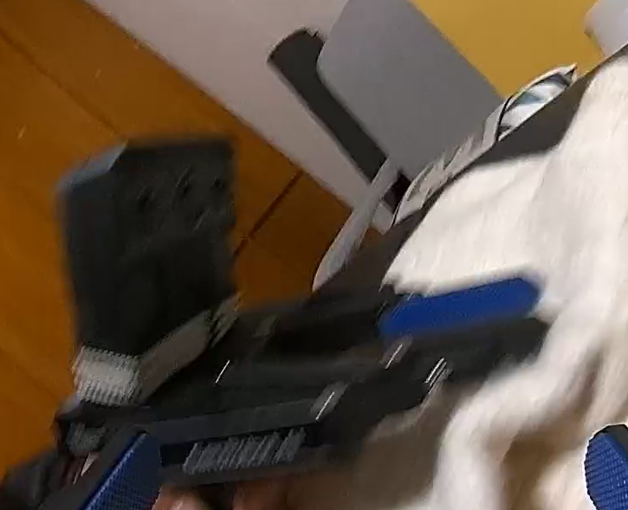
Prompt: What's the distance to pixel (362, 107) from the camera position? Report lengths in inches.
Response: 57.0 inches

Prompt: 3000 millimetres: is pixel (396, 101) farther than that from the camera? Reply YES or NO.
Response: NO

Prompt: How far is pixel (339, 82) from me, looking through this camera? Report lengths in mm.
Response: 1457 millimetres

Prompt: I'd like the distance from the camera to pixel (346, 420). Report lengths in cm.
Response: 15.8 centimetres

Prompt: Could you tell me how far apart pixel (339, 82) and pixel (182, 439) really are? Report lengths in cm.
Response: 141.0 centimetres

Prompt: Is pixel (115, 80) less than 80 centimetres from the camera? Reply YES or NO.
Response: NO

